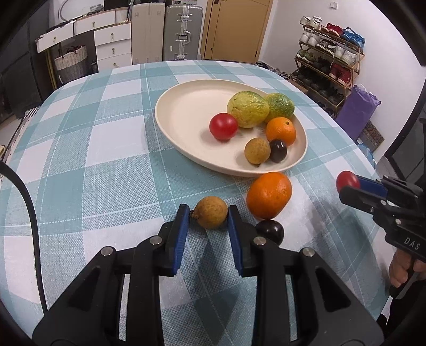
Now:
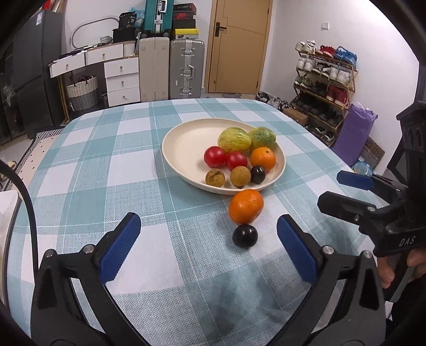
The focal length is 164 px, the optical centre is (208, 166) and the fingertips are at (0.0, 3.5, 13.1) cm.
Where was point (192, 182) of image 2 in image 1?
[195, 159]
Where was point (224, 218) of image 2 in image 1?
[239, 208]
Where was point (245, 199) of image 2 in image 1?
[272, 187]
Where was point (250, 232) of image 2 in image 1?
[276, 231]
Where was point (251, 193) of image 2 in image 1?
[278, 178]
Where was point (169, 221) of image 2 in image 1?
[166, 214]
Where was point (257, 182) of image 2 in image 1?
[276, 161]
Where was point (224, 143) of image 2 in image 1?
[236, 109]
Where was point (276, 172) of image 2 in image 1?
[296, 148]
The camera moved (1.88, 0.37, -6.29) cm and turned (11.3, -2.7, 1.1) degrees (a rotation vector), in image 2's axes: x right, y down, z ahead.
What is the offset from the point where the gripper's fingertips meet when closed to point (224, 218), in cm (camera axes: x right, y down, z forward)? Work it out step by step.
In image 1: (239, 208)
Lens distortion: small
Corrected for the turn = (239, 208) rotated by (-11.3, 2.7, -1.1) degrees = (251, 245)
Shift in x = 251 - 224 = 27 px
Pixels from centre = 251 - 208 = 43 px
Depth = (focal length * move right - pixels from centre * move ahead) / shift = (164 * 1.88 - 43 * (-6.29)) / 27 = (308.32 - (-270.47)) / 27 = 578.79 / 27 = 21.4 cm
Right of the camera ≈ 2.2 cm
Down from the camera ≈ 7.0 cm
Offset = (right, down, depth) - fingertips = (2.2, 7.0, 21.4) - (0.0, 3.5, 13.1) = (2.2, 3.5, 8.3) cm
Between the fingers? no
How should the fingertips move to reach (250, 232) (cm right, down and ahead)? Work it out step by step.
In image 1: (276, 231)
Lens distortion: too large to triangulate
Depth by eye ≈ 17.4 cm
Right of the camera ≈ 4.8 cm
Down from the camera ≈ 7.6 cm
Offset = (right, down, depth) - fingertips = (4.8, 7.6, 17.4) - (0.0, 3.5, 13.1) = (4.8, 4.1, 4.3) cm
Between the fingers? no
